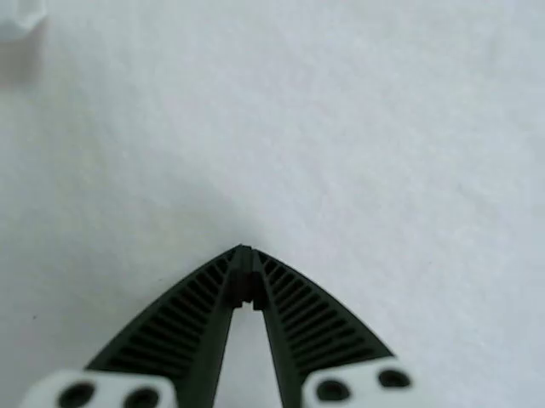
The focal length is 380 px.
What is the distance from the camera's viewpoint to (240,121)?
11.7 centimetres

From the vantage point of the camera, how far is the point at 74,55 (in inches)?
4.67

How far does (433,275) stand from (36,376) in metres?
0.15

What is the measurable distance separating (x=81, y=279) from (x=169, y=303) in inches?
2.14

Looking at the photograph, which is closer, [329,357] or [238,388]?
[329,357]

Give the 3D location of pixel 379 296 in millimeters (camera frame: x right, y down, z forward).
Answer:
(34, 30, 123)

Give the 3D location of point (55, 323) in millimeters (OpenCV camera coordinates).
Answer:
(-77, 43, 138)

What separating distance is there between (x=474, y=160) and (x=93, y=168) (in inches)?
4.63

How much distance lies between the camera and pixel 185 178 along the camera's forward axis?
0.402ft

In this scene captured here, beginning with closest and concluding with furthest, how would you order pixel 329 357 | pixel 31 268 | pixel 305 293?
1. pixel 329 357
2. pixel 305 293
3. pixel 31 268

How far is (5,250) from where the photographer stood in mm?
134

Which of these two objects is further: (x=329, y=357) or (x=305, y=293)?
(x=305, y=293)

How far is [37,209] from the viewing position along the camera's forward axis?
0.427 ft

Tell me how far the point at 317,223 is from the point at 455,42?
0.211 ft

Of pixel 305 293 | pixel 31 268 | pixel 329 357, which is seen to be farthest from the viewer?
pixel 31 268

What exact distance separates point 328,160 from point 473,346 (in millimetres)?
76

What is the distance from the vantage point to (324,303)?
0.10 metres

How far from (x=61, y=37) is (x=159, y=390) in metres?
0.11

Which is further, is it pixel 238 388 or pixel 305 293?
pixel 238 388

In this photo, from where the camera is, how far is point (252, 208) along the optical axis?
0.12 metres

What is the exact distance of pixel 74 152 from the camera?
0.409 ft

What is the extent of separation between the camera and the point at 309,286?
0.10m

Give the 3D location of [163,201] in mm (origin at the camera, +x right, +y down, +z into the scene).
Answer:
(-35, -1, 125)
